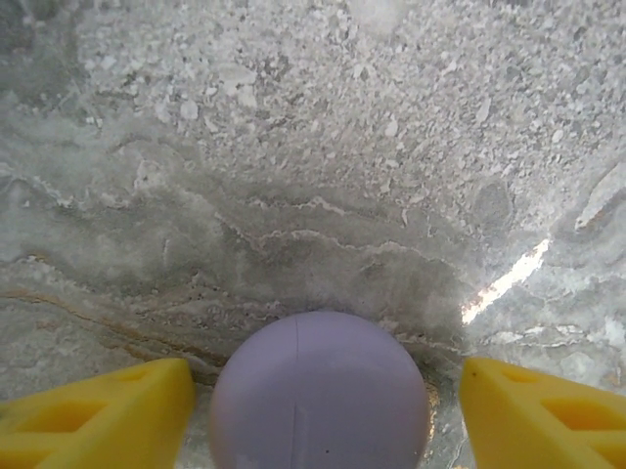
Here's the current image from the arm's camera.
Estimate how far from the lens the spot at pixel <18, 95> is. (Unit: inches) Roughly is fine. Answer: 3in.
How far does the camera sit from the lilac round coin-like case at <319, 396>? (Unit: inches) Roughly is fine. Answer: 3in.
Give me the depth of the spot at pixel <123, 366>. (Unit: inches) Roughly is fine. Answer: 4in.
